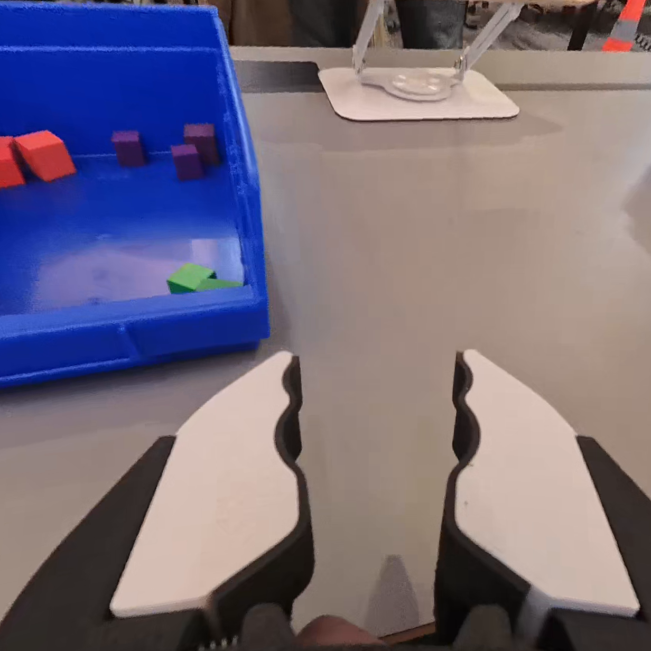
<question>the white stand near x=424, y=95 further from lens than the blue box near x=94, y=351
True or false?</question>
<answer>true</answer>
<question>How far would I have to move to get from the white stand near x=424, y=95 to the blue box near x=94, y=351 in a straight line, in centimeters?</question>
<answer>Somewhere around 49.3 cm.</answer>
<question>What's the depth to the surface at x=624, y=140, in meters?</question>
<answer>That's 0.483 m.</answer>
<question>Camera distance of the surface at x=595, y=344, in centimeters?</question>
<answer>25.2 cm or so.</answer>
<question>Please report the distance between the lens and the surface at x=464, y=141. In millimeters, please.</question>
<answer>The camera is 476 mm from the surface at x=464, y=141.</answer>
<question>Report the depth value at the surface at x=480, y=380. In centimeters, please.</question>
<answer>That's 10.5 cm.</answer>
